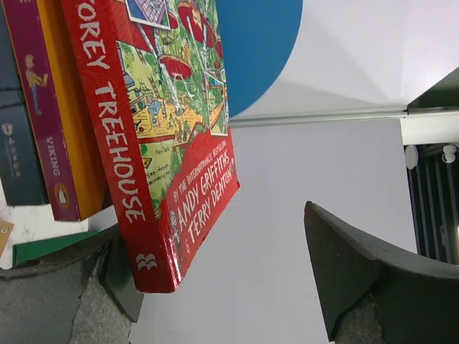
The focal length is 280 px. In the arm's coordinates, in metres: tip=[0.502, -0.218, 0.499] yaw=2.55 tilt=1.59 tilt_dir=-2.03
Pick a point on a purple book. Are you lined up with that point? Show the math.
Purple book: at (43, 107)
Where the gripper would land if lowered vertically: (213, 209)
Error right in the picture ≈ -0.076 m
Error up in the picture ≈ -0.015 m, ignoring height (the point only appears above the landing spot because of the viewpoint)
Picture right, in the arm's axes = (cos(yaw), sin(yaw)) = (cos(2.55), sin(2.55)) = (-0.830, 0.558)
Picture up, in the arm's axes = (-sin(yaw), cos(yaw)) = (-0.558, -0.830)
Move = error right · picture right + error up · picture up = -0.076 · (-0.830, 0.558) + (-0.015) · (-0.558, -0.830) = (0.071, -0.030) m
New position = tip + move = (0.502, -0.218) + (0.071, -0.030) = (0.573, -0.248) m
Length of the move = √(0.071² + (-0.030)²) = 0.077 m
Lined up (within 0.02 m)? 0.077 ≥ 0.02, so no
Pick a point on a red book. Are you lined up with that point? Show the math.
Red book: at (158, 143)
Where the gripper would land if lowered vertically: (213, 209)
Error right in the picture ≈ -0.057 m
Error up in the picture ≈ -0.015 m, ignoring height (the point only appears above the landing spot because of the viewpoint)
Picture right, in the arm's axes = (cos(yaw), sin(yaw)) = (cos(2.55), sin(2.55)) = (-0.830, 0.558)
Picture up, in the arm's axes = (-sin(yaw), cos(yaw)) = (-0.558, -0.830)
Move = error right · picture right + error up · picture up = -0.057 · (-0.830, 0.558) + (-0.015) · (-0.558, -0.830) = (0.056, -0.019) m
New position = tip + move = (0.502, -0.218) + (0.056, -0.019) = (0.558, -0.237) m
Length of the move = √(0.056² + (-0.019)²) = 0.059 m
Lined up (within 0.02 m)? 0.059 ≥ 0.02, so no
